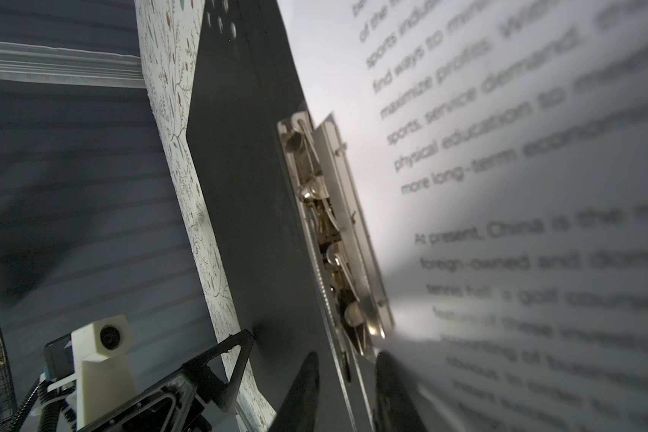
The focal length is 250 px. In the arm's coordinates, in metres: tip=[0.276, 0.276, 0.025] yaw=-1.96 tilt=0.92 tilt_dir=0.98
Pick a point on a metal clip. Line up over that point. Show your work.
Metal clip: at (332, 220)
Going straight down, the gripper lands at: (363, 355)
Gap right in the image ≈ -0.015 m
Gap up in the image ≈ 0.048 m
Image right, in the arm's axes = (cos(yaw), sin(yaw)) = (cos(-1.96), sin(-1.96)) = (-0.379, -0.925)
Image up, in the arm's axes = (-sin(yaw), cos(yaw)) = (0.925, -0.379)
Move = gap right × image right + gap up × image up = -0.015 × (-0.379, -0.925) + 0.048 × (0.925, -0.379) = (0.050, -0.004) m
New position = tip + move = (0.276, 0.276) + (0.050, -0.004) = (0.326, 0.272) m
Length of the move = √(0.050² + (-0.004)²) = 0.050 m
Lined up before moving (within 0.02 m)? 0.050 ≥ 0.02, so no
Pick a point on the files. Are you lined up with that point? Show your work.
Files: at (549, 197)
Going straight down, the gripper lands at: (363, 355)
Gap right in the image ≈ 0.045 m
Gap up in the image ≈ 0.066 m
Image right, in the arm's axes = (cos(yaw), sin(yaw)) = (cos(-1.96), sin(-1.96)) = (-0.379, -0.925)
Image up, in the arm's axes = (-sin(yaw), cos(yaw)) = (0.925, -0.379)
Move = gap right × image right + gap up × image up = 0.045 × (-0.379, -0.925) + 0.066 × (0.925, -0.379) = (0.044, -0.067) m
New position = tip + move = (0.276, 0.276) + (0.044, -0.067) = (0.320, 0.209) m
Length of the move = √(0.044² + (-0.067)²) = 0.080 m
Lined up (within 0.02 m)? 0.080 ≥ 0.02, so no
